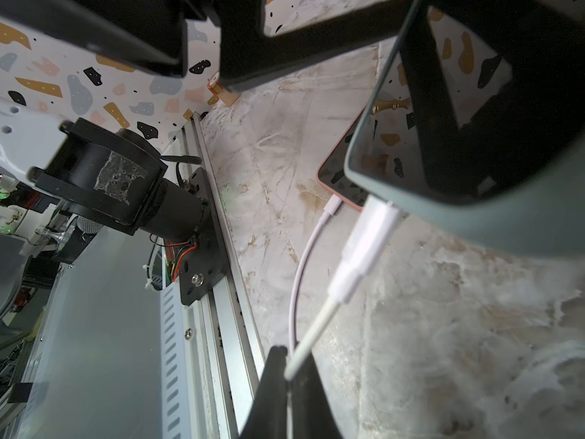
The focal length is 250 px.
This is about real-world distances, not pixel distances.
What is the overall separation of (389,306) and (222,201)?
0.24 m

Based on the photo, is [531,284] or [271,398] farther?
[531,284]

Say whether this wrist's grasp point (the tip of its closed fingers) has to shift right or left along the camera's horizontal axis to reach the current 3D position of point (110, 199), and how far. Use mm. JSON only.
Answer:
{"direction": "left", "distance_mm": 168}

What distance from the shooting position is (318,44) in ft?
0.26

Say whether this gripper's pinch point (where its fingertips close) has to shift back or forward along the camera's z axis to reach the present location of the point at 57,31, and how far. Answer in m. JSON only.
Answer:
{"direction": "back", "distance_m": 0.042}

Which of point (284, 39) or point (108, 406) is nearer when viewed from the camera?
point (284, 39)

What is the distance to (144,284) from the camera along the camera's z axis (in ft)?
1.16

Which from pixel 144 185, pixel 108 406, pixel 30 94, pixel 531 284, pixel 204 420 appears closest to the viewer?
pixel 531 284

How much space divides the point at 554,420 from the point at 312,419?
11.8cm

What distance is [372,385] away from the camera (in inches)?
5.78

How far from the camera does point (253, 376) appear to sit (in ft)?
0.65

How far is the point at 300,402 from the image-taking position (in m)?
0.07

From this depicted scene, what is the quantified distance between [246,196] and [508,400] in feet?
0.87

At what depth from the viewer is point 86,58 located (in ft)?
1.40

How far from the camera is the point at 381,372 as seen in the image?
147mm

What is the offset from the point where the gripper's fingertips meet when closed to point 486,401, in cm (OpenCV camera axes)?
(9.2, 3.1, 2.2)

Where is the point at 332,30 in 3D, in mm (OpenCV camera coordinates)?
(13, -57, 79)

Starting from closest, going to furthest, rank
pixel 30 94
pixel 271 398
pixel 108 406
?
pixel 271 398, pixel 108 406, pixel 30 94

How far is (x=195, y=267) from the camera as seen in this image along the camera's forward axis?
283mm

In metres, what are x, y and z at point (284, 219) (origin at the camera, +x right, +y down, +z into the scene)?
(-0.008, 0.000, 0.247)

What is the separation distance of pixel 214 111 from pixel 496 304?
49.8cm

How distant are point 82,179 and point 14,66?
40.1 centimetres

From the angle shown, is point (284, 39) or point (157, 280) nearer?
point (284, 39)

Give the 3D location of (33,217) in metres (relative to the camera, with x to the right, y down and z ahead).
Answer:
(-1.065, -0.006, 1.001)

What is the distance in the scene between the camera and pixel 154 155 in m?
0.26

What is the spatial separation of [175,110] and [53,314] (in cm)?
49.8

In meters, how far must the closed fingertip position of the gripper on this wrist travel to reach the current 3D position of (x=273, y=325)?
0.11
